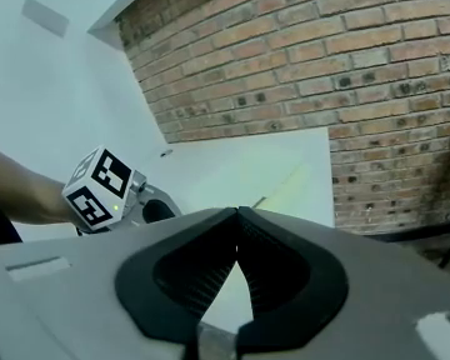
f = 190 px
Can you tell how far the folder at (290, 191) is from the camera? From the lens, the folder at (290, 191) is about 45.3 centimeters away.
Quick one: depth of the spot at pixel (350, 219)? Looking through the camera, the spot at pixel (350, 219) is about 87.1 centimeters away.
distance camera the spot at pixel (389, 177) The spot at pixel (389, 177) appears at a camera distance of 62.3 centimeters.
